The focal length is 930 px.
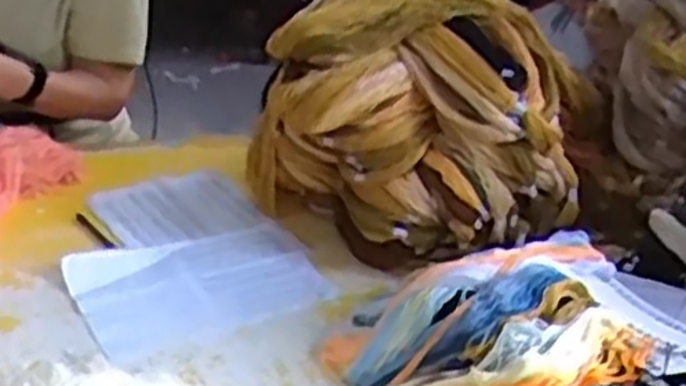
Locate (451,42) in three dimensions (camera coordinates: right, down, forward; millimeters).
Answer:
(144, -198, 1238)

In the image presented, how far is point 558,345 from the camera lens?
3.156 ft

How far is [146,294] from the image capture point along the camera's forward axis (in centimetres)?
119.9

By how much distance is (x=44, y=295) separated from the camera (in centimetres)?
119.1

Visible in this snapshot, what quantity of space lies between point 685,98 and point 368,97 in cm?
52.1

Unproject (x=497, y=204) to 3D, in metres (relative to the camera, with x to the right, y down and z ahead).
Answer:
(0.206, 0.015, 1.224)

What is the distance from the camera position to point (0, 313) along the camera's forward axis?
115.6 centimetres

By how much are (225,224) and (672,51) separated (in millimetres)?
765

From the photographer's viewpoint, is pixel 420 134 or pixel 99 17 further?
pixel 99 17

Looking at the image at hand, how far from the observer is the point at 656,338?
3.201ft

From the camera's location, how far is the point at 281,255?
1304 mm

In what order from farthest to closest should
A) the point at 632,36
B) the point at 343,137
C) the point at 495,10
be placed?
the point at 632,36 > the point at 495,10 > the point at 343,137

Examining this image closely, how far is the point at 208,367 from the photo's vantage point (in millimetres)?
1076

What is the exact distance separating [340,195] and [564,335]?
0.45m

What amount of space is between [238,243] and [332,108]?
0.26m

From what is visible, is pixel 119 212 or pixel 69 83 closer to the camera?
pixel 119 212

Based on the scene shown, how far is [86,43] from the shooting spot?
1.67 metres

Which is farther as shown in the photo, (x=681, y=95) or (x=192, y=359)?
(x=681, y=95)

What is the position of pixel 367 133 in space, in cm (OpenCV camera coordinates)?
(3.3, -7.6, 120.6)

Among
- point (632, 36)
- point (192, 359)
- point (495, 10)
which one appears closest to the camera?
point (192, 359)

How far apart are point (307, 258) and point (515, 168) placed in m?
0.32

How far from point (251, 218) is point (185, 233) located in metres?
0.10

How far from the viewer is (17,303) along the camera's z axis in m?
1.17
